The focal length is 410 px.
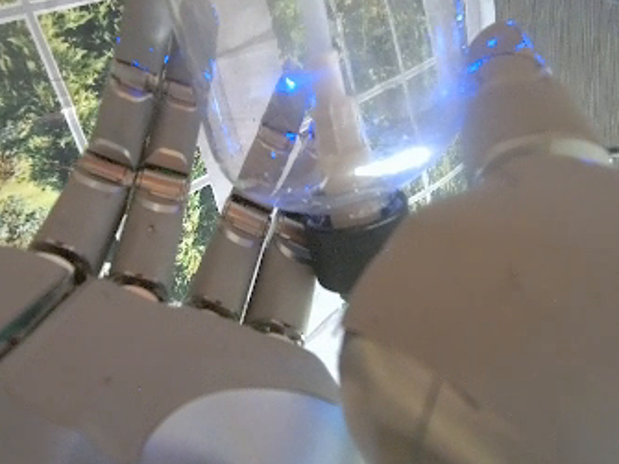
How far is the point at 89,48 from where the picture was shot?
358 millimetres

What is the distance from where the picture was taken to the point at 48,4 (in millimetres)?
328

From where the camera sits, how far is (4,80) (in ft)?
1.021

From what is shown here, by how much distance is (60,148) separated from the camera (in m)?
0.352

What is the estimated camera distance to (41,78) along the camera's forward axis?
0.332 m

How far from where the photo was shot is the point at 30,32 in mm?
320

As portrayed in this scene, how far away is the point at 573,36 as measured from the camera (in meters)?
1.411

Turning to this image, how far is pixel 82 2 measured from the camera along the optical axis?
13.71 inches

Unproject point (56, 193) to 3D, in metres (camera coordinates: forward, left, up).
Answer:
(0.354, 0.239, 0.033)

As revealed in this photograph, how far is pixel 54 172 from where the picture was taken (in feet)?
1.153
